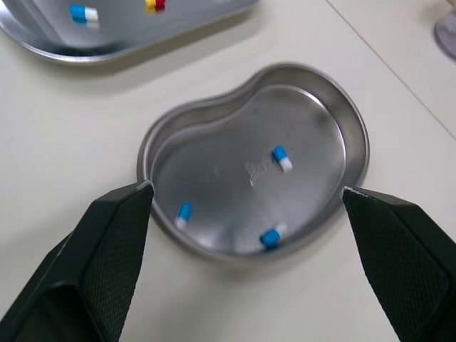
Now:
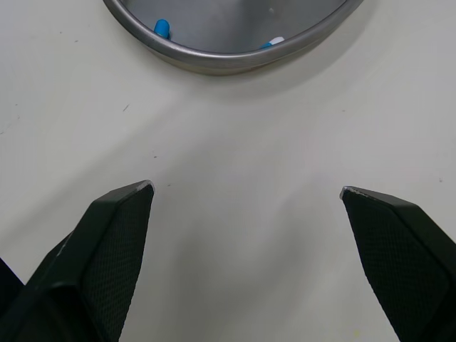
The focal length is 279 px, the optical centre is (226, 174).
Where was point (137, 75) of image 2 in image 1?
[156, 255]
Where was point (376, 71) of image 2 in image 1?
[357, 257]
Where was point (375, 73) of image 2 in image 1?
[356, 259]
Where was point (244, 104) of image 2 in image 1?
[248, 288]
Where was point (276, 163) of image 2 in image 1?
out of view
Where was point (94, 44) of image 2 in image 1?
hidden
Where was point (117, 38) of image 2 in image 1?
hidden
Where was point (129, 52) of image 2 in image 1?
[151, 231]
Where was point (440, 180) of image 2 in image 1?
out of view
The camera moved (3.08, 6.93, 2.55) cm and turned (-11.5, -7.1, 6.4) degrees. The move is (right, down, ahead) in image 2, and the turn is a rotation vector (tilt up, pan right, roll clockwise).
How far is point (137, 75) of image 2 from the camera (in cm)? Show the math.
Match in image 1: (156, 255)
Lens distortion: small
Corrected for the turn = (156, 255) rotated by (11.5, 7.1, -6.4) degrees = (200, 201)
Disparity in y = 201 − 75 = 126 px
Pixels from centre = 201 − 174 = 27 px
Depth = (focal length × move down − pixels from centre × move ahead) ÷ disparity = (279 × 6.93 − 27 × 2.55) ÷ 126 = (1933.47 − 68.85) ÷ 126 = 1864.62 ÷ 126 = 14.8 cm
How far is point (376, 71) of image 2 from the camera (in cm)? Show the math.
Match in image 1: (357, 257)
Lens distortion: small
Corrected for the turn = (357, 257) rotated by (11.5, 7.1, -6.4) degrees = (402, 185)
Disparity in y = 185 − 71 = 114 px
Pixels from centre = 185 − 174 = 11 px
Depth = (focal length × move down − pixels from centre × move ahead) ÷ disparity = (279 × 6.93 − 11 × 2.55) ÷ 114 = (1933.47 − 28.05) ÷ 114 = 1905.42 ÷ 114 = 16.7 cm
